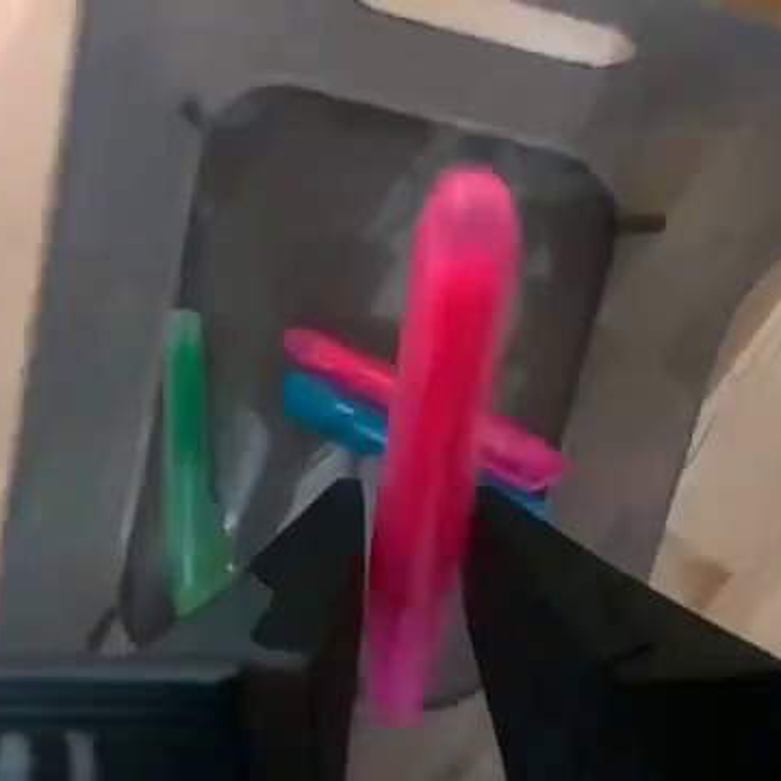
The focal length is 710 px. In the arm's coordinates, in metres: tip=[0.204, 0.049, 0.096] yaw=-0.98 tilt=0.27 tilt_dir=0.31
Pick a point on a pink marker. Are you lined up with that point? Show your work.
Pink marker: at (445, 372)
Going straight down, the gripper lands at: (423, 520)
Offset right in the image ≈ 0.000 m
Offset up in the image ≈ 0.024 m
Image right, in the arm's axes = (cos(yaw), sin(yaw)) = (cos(-0.98), sin(-0.98)) = (0.557, -0.830)
Image up, in the arm's axes = (-sin(yaw), cos(yaw)) = (0.830, 0.557)
Move = offset right × image right + offset up × image up = 0.000 × (0.557, -0.830) + 0.024 × (0.830, 0.557) = (0.020, 0.013) m
Goal = tip + move = (0.204, 0.049) + (0.020, 0.013) = (0.224, 0.062) m
Distance to move = √(0.020² + 0.013²) = 0.024 m
Lined up (within 0.02 m)? 0.024 ≥ 0.02, so no
